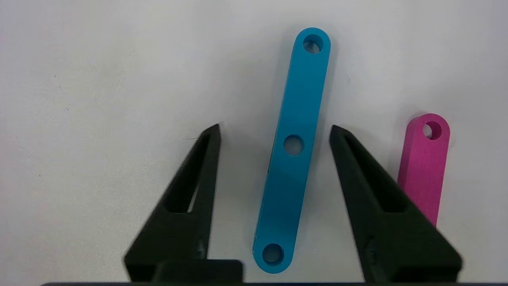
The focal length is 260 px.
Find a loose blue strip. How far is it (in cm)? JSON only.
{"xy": [293, 151], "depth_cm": 12.0}
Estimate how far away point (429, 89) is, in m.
0.12
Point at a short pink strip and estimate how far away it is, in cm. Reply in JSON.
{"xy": [422, 167], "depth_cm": 11.5}
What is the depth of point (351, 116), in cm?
12.3
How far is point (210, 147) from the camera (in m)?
0.12
